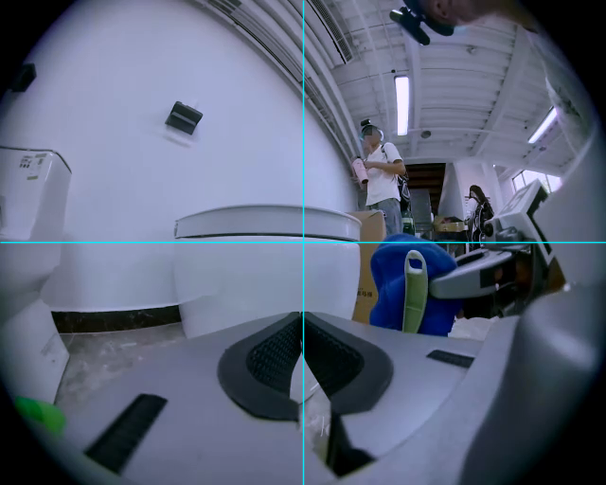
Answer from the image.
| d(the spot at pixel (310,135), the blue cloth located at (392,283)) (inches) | 84 |
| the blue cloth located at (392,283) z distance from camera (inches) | 6 |
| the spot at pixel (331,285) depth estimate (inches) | 8 |
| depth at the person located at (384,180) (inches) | 41 |
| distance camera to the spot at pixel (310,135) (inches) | 65 |
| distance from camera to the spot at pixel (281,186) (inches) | 48 |
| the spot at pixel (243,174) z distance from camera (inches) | 34 |
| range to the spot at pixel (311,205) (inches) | 66 |
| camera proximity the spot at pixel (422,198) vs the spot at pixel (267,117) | spot at pixel (267,117) |
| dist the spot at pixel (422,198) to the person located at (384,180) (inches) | 107 |
